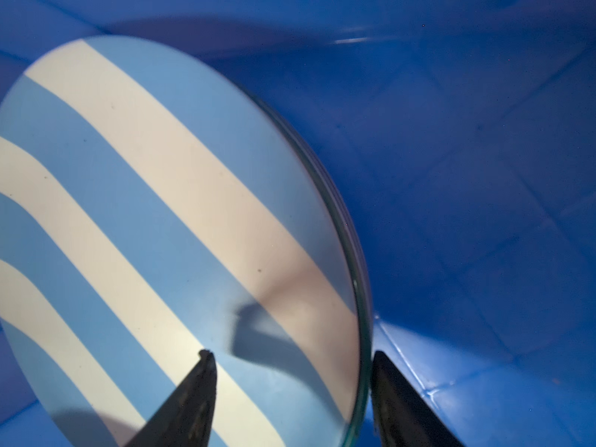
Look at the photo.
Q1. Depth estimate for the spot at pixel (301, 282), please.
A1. That's 3.4 in.

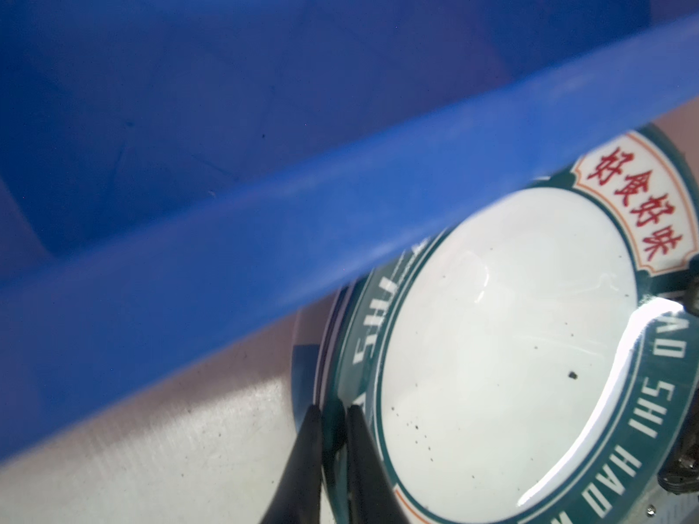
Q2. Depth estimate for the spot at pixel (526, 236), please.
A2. That's 5.1 in.

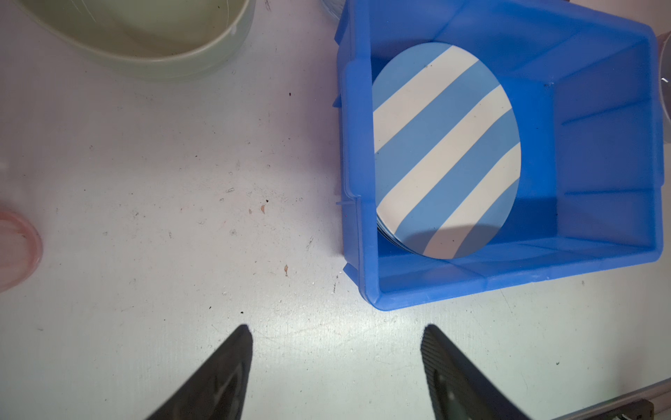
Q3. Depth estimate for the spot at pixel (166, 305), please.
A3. That's 8.5 in.

